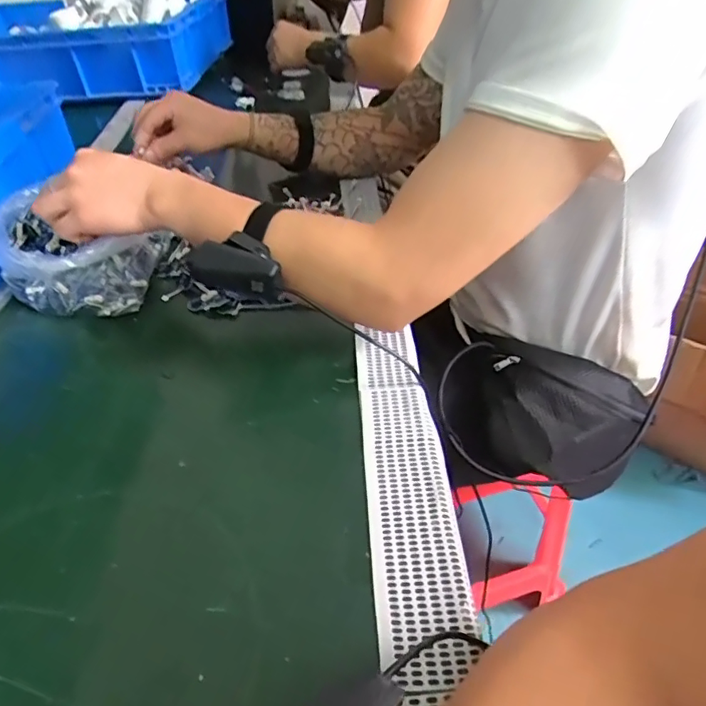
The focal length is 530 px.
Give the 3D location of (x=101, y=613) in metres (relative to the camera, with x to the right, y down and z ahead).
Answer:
(-0.150, 0.156, 0.296)

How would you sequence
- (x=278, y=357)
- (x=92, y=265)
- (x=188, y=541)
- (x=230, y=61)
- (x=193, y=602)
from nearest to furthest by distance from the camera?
1. (x=193, y=602)
2. (x=188, y=541)
3. (x=278, y=357)
4. (x=92, y=265)
5. (x=230, y=61)

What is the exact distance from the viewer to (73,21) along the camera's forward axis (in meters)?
1.05

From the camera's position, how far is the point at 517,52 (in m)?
0.37

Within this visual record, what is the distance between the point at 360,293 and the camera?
0.42 metres

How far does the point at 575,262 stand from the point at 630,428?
0.659ft

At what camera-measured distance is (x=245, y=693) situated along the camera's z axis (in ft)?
0.84

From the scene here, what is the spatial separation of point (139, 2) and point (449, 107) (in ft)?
2.66

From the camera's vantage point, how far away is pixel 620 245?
1.537ft

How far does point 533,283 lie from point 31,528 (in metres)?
0.47

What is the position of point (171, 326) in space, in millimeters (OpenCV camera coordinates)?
(-181, -25, 520)

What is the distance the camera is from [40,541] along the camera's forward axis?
332 millimetres

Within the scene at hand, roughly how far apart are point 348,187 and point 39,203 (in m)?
0.41

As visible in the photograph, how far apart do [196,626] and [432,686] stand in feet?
0.44

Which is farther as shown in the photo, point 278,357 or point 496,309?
point 496,309

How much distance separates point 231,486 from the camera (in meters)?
0.36

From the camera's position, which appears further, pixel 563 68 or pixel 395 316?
pixel 395 316

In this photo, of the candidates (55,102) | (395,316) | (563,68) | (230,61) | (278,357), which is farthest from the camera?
(230,61)

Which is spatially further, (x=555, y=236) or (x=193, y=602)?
(x=555, y=236)

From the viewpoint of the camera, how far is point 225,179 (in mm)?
793

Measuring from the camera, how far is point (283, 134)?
725 mm

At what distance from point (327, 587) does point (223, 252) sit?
0.866 ft

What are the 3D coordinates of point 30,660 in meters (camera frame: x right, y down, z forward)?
(-0.181, 0.173, 0.275)
